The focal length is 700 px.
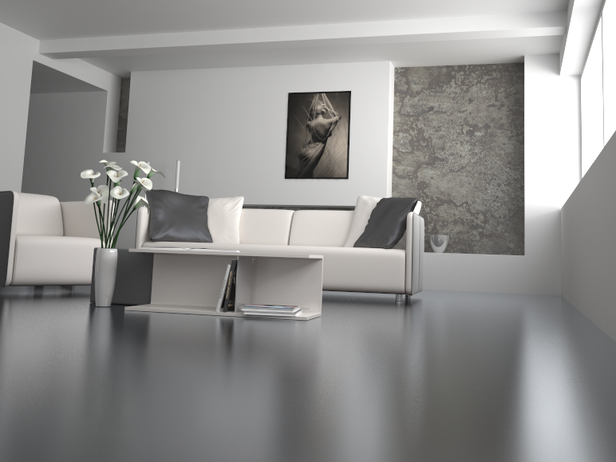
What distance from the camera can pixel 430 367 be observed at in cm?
209

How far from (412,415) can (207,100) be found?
23.9 feet

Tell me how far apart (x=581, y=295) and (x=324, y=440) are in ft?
12.7

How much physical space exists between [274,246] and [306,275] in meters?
1.72

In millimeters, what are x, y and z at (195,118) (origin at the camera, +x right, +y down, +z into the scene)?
(-1341, -1345, 8357)

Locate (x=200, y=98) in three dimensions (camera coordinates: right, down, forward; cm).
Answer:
(-129, -159, 835)

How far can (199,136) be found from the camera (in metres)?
8.33

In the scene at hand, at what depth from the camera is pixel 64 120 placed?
889 cm

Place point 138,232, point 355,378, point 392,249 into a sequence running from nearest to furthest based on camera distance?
point 355,378 → point 392,249 → point 138,232

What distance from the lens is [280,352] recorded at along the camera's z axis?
2.31m

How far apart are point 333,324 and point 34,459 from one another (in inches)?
89.9

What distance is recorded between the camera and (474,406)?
155 centimetres

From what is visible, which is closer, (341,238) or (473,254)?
(341,238)

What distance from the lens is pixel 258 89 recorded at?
8.13 m

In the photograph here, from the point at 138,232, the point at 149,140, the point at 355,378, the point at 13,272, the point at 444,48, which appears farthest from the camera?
the point at 149,140

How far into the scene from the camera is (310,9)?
6137 mm

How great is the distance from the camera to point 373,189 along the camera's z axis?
302 inches

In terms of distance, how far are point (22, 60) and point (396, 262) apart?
461 cm

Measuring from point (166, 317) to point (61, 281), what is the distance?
5.77 ft

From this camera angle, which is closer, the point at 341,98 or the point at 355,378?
the point at 355,378

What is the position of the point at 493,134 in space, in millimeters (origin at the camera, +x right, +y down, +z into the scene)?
(2038, -1058, 7602)

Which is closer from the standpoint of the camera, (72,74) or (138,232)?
(138,232)

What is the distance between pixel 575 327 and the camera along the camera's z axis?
11.6 ft
